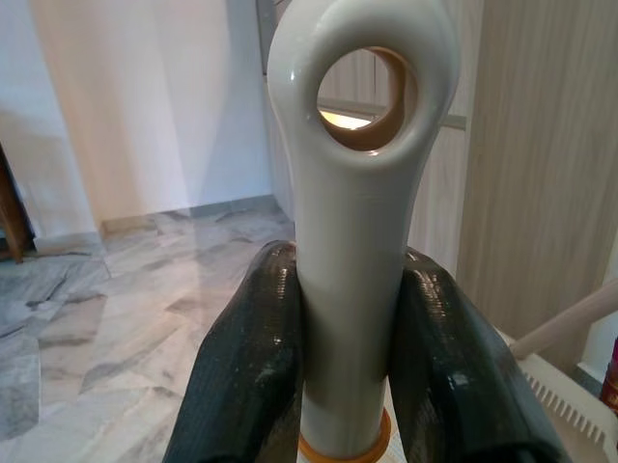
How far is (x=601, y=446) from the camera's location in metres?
0.346

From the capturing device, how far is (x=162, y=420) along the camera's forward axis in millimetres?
1045

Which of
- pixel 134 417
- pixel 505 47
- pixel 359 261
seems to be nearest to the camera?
pixel 359 261

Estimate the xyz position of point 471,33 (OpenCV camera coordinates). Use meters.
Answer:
(0.264, -0.331, 0.653)

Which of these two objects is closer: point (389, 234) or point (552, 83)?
point (389, 234)

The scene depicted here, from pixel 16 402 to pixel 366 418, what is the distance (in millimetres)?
1430

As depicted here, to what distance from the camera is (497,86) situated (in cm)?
68.5

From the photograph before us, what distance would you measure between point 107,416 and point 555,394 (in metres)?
1.108

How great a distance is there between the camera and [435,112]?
2.46 inches

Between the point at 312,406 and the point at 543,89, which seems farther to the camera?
the point at 543,89

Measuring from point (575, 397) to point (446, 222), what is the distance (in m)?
0.470

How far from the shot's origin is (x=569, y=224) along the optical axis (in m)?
0.846

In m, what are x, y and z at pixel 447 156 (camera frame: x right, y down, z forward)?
(0.262, -0.146, 0.769)

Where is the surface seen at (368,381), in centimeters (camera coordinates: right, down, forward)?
(1.1, 3.1, 8.2)

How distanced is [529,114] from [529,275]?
1.146ft

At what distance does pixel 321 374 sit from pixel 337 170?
4.2 cm

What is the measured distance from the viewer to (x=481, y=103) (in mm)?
685

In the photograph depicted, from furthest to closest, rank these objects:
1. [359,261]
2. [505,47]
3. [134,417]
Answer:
[134,417] → [505,47] → [359,261]

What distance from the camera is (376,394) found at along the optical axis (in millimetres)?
86

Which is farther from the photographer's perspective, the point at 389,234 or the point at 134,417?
the point at 134,417

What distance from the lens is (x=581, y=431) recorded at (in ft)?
1.157

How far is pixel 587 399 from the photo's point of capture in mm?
364

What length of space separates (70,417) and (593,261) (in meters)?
1.395
